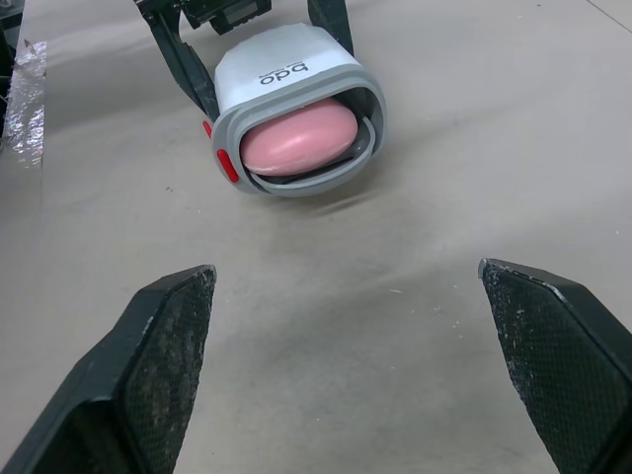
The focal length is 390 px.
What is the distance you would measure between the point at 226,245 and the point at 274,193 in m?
0.04

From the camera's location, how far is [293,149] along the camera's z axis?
14.7 centimetres

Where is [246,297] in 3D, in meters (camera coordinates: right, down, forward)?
(-0.030, 0.025, 0.161)

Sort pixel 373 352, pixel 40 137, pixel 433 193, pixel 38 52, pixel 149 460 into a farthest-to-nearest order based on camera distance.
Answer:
pixel 38 52 > pixel 40 137 > pixel 433 193 > pixel 373 352 > pixel 149 460

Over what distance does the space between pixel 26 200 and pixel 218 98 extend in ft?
0.43

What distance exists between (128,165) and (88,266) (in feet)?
0.21

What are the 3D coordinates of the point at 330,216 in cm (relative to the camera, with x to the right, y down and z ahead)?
(0.6, -1.0, 17.8)

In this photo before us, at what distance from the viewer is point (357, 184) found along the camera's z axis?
0.19m

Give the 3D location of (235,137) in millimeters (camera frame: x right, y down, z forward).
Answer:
(-32, -39, 148)

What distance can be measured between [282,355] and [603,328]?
10.7 centimetres

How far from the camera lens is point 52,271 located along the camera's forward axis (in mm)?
182

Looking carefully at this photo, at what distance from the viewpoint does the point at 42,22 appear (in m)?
0.32

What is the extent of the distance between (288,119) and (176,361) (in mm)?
106

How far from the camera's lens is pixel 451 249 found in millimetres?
160

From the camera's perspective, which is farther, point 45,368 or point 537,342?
point 45,368

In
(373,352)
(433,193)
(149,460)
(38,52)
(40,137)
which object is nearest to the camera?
(149,460)

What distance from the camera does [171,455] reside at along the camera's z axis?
0.226ft

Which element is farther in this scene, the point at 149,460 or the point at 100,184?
the point at 100,184

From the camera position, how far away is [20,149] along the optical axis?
237 mm

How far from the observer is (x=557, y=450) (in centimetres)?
7.0

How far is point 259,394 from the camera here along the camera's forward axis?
0.459 ft

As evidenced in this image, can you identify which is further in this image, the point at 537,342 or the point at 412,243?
the point at 412,243
